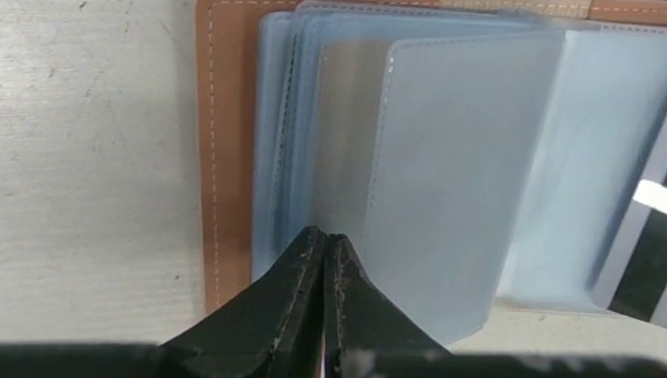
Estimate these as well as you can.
<question>Length of the straight line joining the spot at pixel x=249, y=132 and the spot at pixel x=141, y=58, in inches?</question>
<answer>It's about 1.2 in.</answer>
<question>How much more distant from the viewpoint is the spot at pixel x=507, y=153 than the spot at pixel x=141, y=58, in inches?</question>
<answer>My estimate is 0.9 in.</answer>
<question>Estimate the true distance between the spot at pixel x=39, y=191 and the spot at pixel x=4, y=147. Answer in inches.</question>
<answer>Around 0.5 in, point to point.</answer>
<question>Is the spot at pixel x=39, y=191 nearer to the camera than the spot at pixel x=597, y=247, or the other way round?</question>
<answer>The closer one is the spot at pixel x=39, y=191.</answer>
<question>i need the depth for the spot at pixel x=4, y=147
Answer in inches.</question>
<answer>5.3 in, roughly.</answer>
<question>Say the depth of the spot at pixel x=249, y=132. Answer in inches.</question>
<answer>5.7 in or so.</answer>
